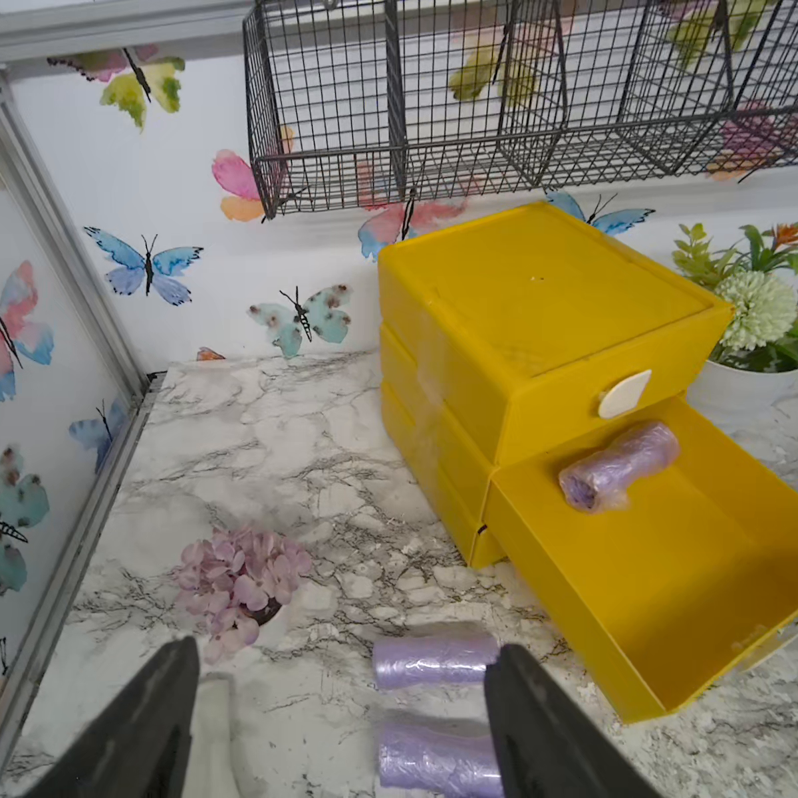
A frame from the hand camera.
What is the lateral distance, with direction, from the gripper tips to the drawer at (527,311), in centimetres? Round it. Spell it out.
Right fourteen centimetres.
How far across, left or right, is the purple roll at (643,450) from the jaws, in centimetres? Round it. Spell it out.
Right twenty-five centimetres.
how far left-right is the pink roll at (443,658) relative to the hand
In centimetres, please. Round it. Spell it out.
Right nine centimetres.
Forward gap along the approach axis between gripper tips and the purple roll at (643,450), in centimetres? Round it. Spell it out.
Twenty-five centimetres.
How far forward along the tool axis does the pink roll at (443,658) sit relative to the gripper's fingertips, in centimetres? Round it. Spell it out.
Seventeen centimetres.
